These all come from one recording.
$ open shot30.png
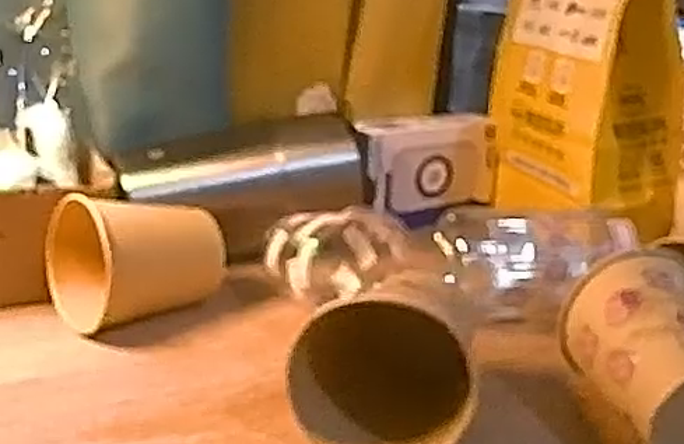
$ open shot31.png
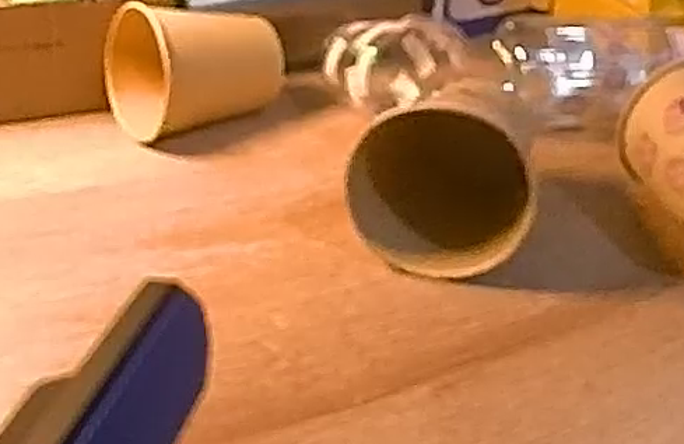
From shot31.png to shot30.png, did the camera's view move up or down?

up

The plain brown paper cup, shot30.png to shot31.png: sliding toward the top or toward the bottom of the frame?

toward the top

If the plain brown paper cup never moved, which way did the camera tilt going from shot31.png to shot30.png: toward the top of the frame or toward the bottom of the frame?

toward the top of the frame

